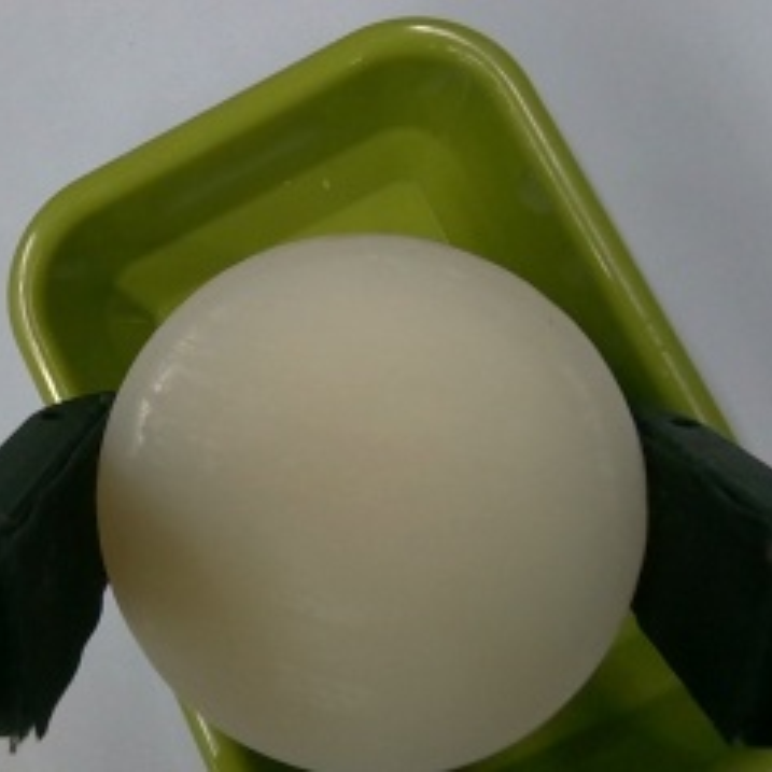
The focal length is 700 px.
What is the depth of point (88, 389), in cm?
11.6
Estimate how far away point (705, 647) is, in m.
0.074
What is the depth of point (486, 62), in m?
0.108
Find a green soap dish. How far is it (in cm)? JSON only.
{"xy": [395, 137], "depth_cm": 12.8}
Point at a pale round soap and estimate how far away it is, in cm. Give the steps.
Pixel: (369, 476)
Opposite edges: (98, 503), (644, 503)
Size in the image = 644 - 98 = 546 px
True size ≈ 6.1 cm
Distance from the camera = focal length · true size / size in the image = 700 · 6.1 / 546 = 7.8 cm
